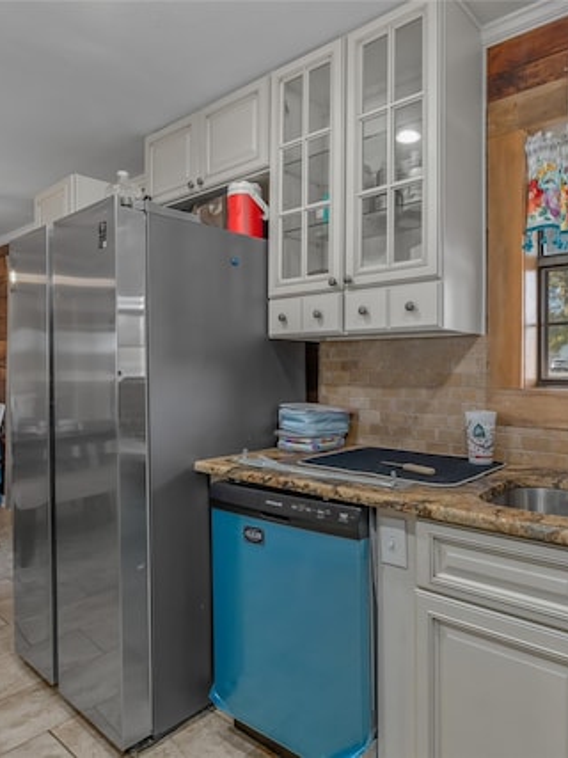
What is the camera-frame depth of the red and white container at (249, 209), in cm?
225.2
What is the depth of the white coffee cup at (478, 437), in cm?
191.1
